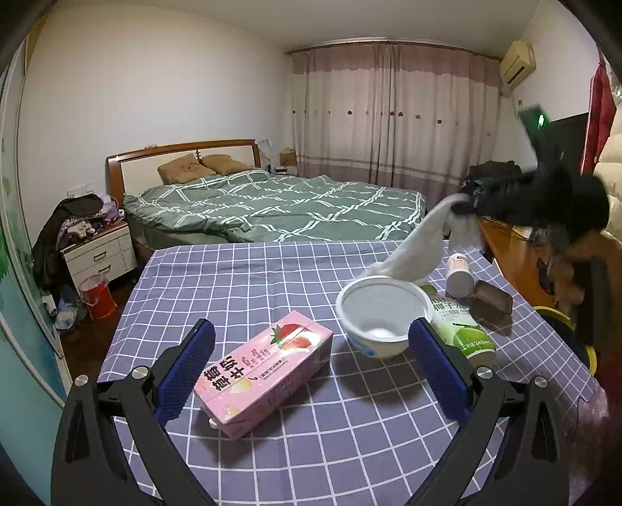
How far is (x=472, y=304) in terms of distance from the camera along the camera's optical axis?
0.906ft

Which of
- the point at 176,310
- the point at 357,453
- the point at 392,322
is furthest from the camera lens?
the point at 176,310

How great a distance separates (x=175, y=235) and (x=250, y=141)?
2.097 meters

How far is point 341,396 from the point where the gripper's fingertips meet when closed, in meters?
0.106

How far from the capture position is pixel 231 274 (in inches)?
13.90

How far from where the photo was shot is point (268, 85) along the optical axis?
8.826ft

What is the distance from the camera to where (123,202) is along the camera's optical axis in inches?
58.80

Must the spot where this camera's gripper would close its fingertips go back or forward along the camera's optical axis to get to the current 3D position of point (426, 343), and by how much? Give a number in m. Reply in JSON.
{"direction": "back", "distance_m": 0.046}

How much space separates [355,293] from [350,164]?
305.2cm

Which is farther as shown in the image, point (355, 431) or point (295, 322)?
point (295, 322)

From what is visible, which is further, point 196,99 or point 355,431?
point 196,99

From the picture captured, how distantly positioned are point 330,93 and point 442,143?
5.304ft

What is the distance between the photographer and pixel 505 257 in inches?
34.89

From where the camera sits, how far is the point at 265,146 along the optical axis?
3.025 m

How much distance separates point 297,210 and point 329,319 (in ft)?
3.613

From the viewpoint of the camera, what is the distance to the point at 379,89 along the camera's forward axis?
94.60 inches

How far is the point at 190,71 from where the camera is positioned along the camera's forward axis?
1708 mm

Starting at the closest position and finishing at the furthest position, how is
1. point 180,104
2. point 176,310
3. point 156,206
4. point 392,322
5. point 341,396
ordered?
point 341,396 < point 392,322 < point 176,310 < point 156,206 < point 180,104

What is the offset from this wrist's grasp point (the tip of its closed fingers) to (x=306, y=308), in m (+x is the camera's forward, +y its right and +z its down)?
(0.164, -0.002, 0.030)

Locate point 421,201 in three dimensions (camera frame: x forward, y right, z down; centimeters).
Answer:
(179.9, 93.5, -45.7)

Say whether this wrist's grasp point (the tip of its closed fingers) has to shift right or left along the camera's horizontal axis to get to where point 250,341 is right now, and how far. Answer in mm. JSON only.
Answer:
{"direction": "left", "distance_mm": 49}

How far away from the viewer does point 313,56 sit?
2.561 m

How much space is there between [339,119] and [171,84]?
7.026 ft

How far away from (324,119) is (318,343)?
334.5cm

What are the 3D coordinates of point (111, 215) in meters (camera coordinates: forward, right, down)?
(1.364, -1.522, -0.317)

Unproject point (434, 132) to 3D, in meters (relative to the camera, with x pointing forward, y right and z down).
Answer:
(2.308, 1.515, -1.501)

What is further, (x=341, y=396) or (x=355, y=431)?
(x=341, y=396)
